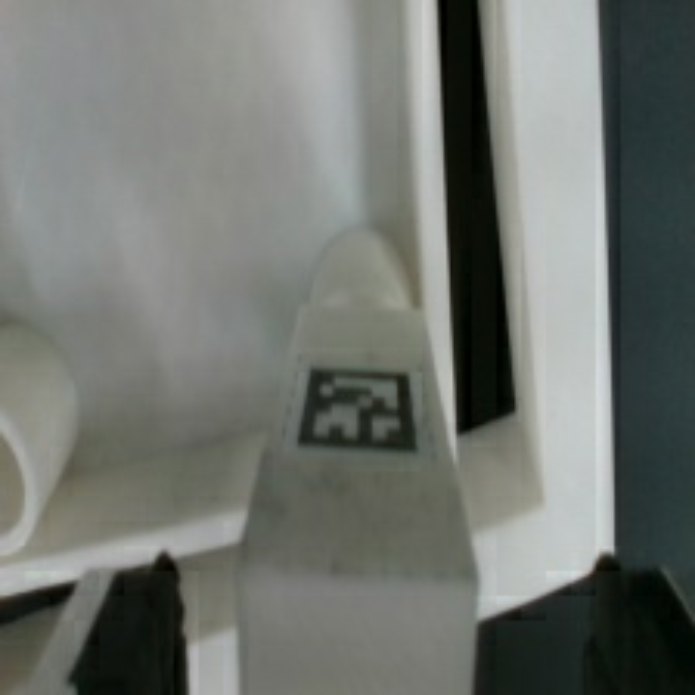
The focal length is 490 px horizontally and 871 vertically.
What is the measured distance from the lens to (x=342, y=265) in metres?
0.141

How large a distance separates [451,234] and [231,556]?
0.327 feet

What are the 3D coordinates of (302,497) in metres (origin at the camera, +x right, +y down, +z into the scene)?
(-0.007, 0.013, 0.071)

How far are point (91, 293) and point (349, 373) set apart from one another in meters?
0.103

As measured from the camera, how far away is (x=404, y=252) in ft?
0.505

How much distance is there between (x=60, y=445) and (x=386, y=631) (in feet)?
0.433

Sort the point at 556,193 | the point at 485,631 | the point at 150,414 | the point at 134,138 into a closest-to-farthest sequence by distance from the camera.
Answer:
the point at 556,193 < the point at 134,138 < the point at 150,414 < the point at 485,631

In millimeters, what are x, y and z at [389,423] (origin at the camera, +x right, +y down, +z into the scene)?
(6, 8, 85)

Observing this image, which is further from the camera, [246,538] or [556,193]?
[556,193]

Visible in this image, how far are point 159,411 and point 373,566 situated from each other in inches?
4.86

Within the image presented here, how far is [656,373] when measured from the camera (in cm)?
16.8

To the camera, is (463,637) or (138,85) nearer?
(463,637)

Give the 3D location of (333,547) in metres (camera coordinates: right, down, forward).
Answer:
(-0.003, 0.015, 0.065)

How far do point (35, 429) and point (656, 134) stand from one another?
7.48 inches

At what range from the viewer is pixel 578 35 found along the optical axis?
113 millimetres

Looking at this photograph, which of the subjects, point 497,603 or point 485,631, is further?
point 485,631

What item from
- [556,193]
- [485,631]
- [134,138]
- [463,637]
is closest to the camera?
[463,637]

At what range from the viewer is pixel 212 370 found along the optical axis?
0.537ft

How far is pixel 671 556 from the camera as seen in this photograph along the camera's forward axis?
18.9cm

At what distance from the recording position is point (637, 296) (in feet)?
0.527

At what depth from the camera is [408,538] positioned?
0.067 metres

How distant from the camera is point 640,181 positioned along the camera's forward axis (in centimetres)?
15.1

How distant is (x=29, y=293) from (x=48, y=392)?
0.021 m
